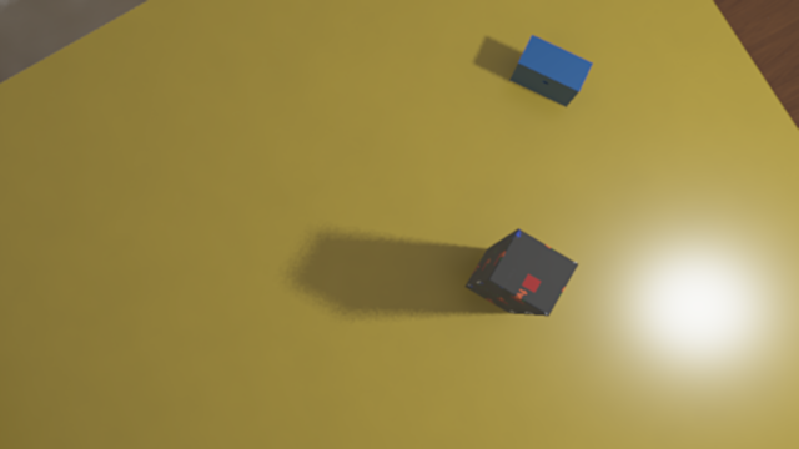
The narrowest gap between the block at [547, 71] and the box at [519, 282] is 16.0 cm.
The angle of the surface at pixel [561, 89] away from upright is 1°.
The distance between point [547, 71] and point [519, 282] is 24.5 cm.
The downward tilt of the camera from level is 84°.
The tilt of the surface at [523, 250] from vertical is 90°.
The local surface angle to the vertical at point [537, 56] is 90°.
